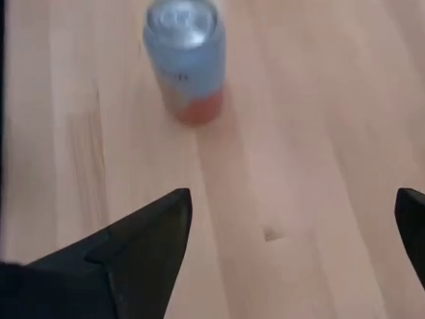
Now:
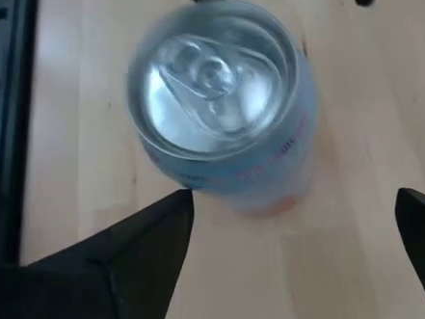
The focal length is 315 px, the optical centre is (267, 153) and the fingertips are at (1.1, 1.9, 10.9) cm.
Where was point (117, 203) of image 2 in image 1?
[84, 110]
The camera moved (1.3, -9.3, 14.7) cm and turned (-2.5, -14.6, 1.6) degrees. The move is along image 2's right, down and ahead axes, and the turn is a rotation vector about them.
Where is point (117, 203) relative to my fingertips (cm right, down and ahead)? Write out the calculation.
Match in image 1: (84, 110)
Lens distortion: small
Without the rotation = (84, 110) rotated by (2.5, 14.6, -1.6) degrees = (177, 105)
Parallax in y = 105 - 203 = -98 px
Pixels from centre = 105 - 153 = -48 px
Depth = (focal length * move down - pixels from centre * move ahead) / parallax = (315 * (-9.3) - (-48) * 14.7) / (-98) = (-2929.5 - (-705.6)) / (-98) = -2223.9 / (-98) = 22.7 cm
Right of the camera = (x - centre x) * depth / focal length = (117 - 267) * 22.7 / 315 = -10.8 cm
Down from the camera = (y - centre y) * depth / focal length = (203 - 153) * 22.7 / 315 = 3.6 cm
From the fingertips = (right, down, depth) - fingertips = (-10.8, 3.6, 22.7) - (1.1, 1.9, 10.9) = (-11.9, 1.7, 11.8) cm
Between the fingers? no
